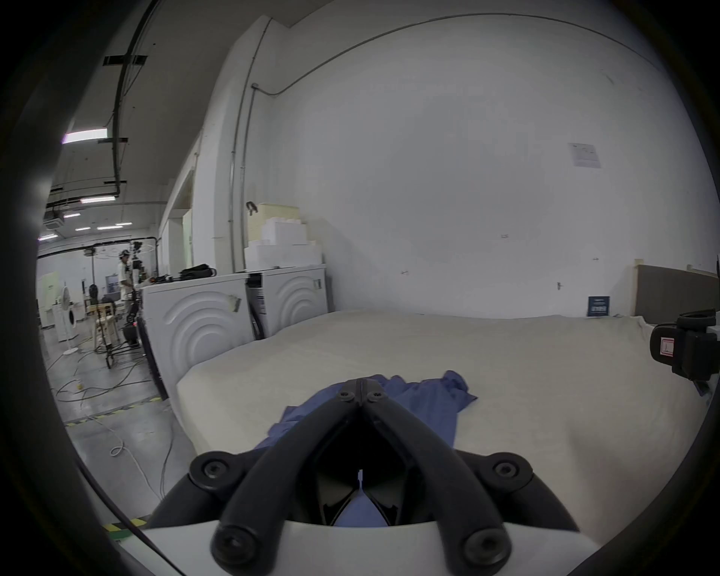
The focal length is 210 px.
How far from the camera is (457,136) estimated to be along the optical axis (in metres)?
1.031

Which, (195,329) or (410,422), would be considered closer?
(410,422)

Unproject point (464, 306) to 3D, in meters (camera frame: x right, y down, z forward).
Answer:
(0.631, 0.108, 1.199)

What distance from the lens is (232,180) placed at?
1.685m

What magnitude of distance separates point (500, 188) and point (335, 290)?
139.8 cm

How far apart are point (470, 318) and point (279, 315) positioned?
1.101m

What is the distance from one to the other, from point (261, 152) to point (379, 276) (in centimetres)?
195.5

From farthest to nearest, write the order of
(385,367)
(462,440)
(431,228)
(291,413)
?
1. (431,228)
2. (385,367)
3. (291,413)
4. (462,440)

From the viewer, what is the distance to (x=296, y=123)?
1.735m

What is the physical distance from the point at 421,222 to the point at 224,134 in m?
2.140

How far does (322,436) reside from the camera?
2.46 inches

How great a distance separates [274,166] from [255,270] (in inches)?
59.98

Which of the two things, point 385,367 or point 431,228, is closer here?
point 385,367

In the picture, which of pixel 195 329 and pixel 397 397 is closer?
pixel 397 397

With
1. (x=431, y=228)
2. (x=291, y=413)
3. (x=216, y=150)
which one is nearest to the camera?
(x=291, y=413)

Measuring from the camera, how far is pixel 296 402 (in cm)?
48.3

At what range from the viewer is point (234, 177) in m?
1.691

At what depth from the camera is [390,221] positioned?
4.543 feet

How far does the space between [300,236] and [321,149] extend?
2.890 ft

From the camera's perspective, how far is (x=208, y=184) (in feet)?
5.304

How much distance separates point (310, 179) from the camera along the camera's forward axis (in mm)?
1721

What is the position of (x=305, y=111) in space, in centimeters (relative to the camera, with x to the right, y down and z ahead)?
(-57.1, -184.1, 165.1)

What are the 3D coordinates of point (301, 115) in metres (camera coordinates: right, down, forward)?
(-0.620, -1.819, 1.687)
